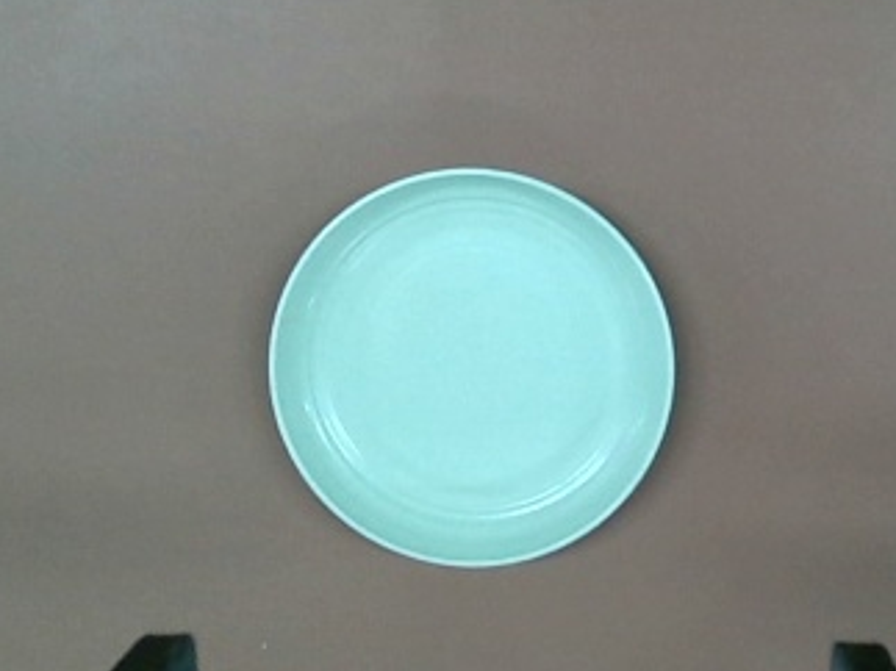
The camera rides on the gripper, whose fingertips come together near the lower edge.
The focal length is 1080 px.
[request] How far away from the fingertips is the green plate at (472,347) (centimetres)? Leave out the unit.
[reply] 38.8
